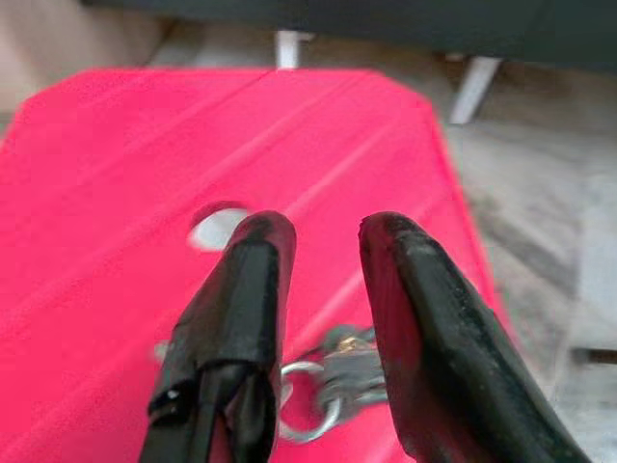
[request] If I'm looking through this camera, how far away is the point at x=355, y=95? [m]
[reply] 0.266
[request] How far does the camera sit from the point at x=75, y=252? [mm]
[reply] 182
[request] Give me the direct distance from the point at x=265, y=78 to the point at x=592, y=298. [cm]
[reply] 70.8
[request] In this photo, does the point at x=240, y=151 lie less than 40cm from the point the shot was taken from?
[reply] yep
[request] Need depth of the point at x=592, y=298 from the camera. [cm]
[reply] 67.3
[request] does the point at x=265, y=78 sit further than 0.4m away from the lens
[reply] nope
